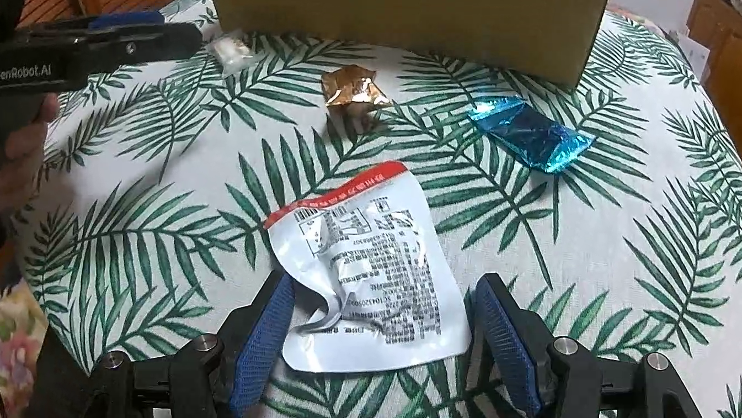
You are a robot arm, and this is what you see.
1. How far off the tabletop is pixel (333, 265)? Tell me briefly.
It's 2.1 centimetres up.
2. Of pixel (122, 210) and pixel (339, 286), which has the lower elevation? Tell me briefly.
Pixel (122, 210) is lower.
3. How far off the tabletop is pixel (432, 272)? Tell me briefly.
It's 1.5 centimetres up.
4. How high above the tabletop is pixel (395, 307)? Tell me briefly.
Its height is 1.6 centimetres.
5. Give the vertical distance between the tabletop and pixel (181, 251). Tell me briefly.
Its height is 0.0 centimetres.
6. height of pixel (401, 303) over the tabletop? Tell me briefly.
It's 1.6 centimetres up.
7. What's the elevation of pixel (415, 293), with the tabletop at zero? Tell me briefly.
It's 1.6 centimetres up.
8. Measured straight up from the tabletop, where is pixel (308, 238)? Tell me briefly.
It's 1.9 centimetres up.
